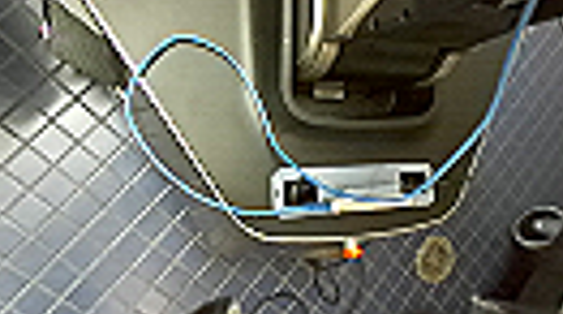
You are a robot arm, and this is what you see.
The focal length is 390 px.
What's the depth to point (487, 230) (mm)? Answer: 999 millimeters.
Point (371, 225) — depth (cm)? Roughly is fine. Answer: 45 centimeters.
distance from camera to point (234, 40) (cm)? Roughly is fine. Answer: 41 centimeters.
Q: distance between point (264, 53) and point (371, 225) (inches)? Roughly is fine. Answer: 9 inches.
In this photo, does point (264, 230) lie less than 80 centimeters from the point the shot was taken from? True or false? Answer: True.
